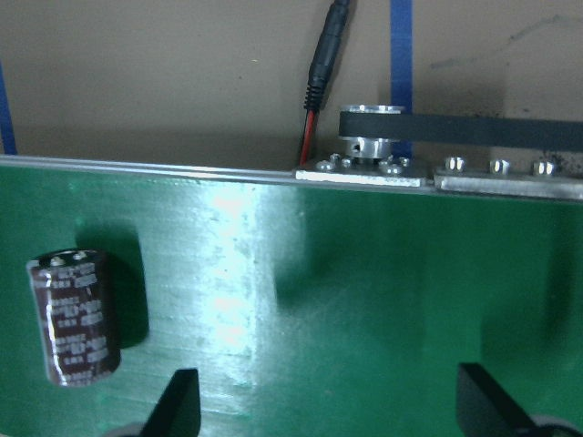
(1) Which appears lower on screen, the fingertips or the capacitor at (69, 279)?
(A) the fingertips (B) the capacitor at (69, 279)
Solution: (A) the fingertips
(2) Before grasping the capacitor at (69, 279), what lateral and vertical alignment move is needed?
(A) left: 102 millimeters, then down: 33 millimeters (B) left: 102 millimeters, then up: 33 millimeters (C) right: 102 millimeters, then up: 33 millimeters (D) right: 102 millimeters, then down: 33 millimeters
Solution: (B) left: 102 millimeters, then up: 33 millimeters
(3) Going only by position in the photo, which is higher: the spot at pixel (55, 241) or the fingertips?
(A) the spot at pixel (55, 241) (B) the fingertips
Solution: (A) the spot at pixel (55, 241)
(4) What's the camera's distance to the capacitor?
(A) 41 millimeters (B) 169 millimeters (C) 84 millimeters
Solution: (B) 169 millimeters
